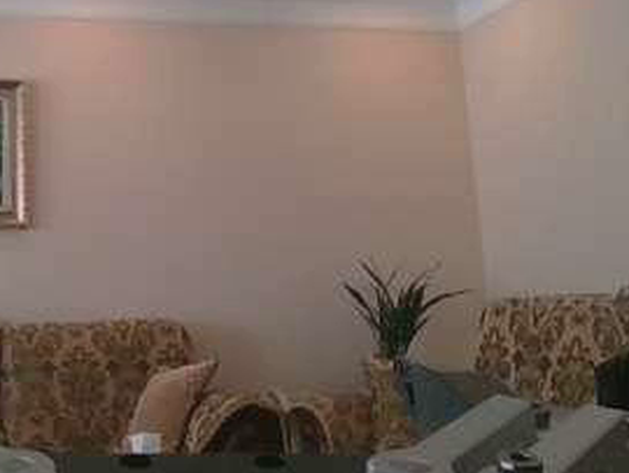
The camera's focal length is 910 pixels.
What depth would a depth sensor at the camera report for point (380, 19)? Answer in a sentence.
In this image, the depth of point (380, 19) is roughly 453cm.
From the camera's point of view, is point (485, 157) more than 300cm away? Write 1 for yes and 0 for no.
1
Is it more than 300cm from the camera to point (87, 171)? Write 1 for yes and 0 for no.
1
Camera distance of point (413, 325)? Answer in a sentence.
From the lens, point (413, 325) is about 404cm away.
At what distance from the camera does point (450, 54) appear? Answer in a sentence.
The camera's distance to point (450, 54) comes out to 467cm.
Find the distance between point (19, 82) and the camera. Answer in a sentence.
The depth of point (19, 82) is 371cm.
